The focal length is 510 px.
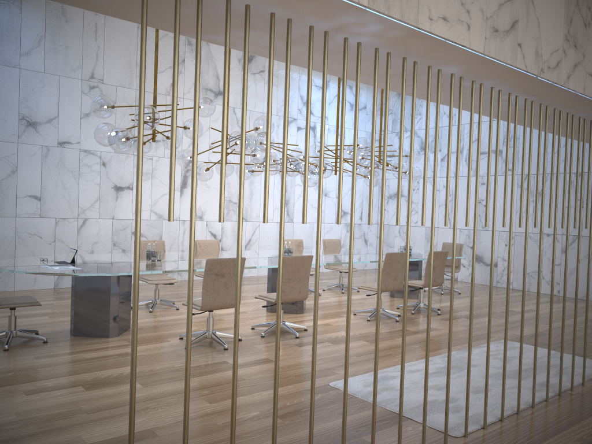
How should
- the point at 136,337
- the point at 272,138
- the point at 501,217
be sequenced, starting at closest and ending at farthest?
1. the point at 136,337
2. the point at 272,138
3. the point at 501,217

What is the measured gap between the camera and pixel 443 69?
133 inches

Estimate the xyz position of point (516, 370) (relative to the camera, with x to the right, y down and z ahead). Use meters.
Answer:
(2.21, 1.49, 5.14)

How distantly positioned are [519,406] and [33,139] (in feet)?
27.4

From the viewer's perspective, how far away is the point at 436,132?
3.22 m

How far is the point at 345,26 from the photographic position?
267 cm

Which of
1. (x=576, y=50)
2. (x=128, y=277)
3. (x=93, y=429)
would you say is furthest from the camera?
(x=128, y=277)

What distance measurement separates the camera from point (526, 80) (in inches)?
140

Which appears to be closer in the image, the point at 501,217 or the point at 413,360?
the point at 413,360

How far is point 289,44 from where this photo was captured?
2.46 meters

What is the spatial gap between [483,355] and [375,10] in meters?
4.35

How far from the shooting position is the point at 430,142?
12956 millimetres

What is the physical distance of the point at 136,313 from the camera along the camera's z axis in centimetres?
204

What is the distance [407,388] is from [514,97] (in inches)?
102

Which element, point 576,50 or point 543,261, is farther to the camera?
point 543,261

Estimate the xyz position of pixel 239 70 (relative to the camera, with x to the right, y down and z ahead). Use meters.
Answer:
(-1.25, -3.33, 11.29)

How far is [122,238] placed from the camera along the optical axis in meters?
9.81

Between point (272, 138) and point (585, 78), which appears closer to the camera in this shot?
point (585, 78)

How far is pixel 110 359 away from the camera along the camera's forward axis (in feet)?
16.5

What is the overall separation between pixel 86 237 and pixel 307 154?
311 inches

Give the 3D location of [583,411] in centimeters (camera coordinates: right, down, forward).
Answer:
(231, 153, 413)

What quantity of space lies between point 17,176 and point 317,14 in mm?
7787

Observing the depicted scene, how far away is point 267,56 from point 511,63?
154 cm
